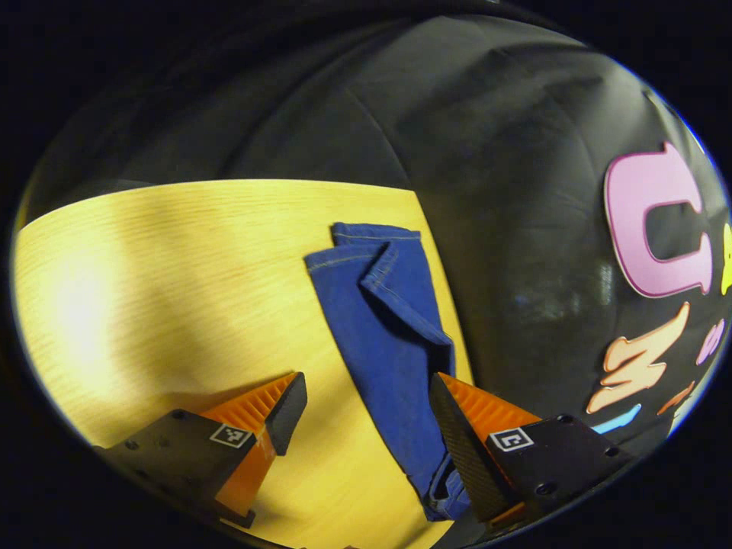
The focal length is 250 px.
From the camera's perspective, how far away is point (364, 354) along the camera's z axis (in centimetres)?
20.4

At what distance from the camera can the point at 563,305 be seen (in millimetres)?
323

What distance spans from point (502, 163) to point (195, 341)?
445 mm

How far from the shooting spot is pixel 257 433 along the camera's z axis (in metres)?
0.069

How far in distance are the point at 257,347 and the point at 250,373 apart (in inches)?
0.77

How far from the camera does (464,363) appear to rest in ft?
1.514

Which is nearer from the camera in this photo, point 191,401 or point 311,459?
point 191,401

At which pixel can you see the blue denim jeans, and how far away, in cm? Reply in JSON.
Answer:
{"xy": [390, 335], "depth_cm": 23.0}

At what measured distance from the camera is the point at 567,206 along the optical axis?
27.1 centimetres

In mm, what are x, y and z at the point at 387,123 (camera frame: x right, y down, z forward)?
(37, -317, 371)

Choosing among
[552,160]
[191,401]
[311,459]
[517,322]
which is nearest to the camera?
[191,401]

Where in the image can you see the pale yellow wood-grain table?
[153,305]

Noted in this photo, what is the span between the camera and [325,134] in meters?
0.427

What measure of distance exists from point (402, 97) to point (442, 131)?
10.7 cm

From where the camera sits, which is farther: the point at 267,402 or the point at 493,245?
the point at 493,245

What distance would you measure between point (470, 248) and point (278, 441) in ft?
1.360

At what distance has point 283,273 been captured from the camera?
0.545ft

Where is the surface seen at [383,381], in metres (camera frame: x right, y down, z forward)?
(0.016, 0.117, 0.213)

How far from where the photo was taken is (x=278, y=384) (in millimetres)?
117
